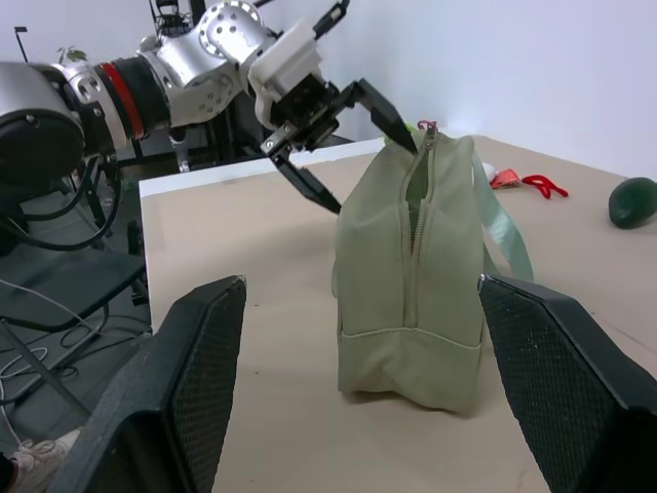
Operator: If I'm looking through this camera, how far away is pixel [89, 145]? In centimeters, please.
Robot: around 29.1cm
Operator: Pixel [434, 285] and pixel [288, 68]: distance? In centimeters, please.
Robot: around 16.1cm
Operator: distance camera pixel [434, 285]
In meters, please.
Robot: around 0.243m
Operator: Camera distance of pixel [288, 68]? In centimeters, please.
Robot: around 25.1cm
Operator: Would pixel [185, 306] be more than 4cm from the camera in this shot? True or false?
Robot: true
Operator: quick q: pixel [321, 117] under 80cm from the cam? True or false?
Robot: true
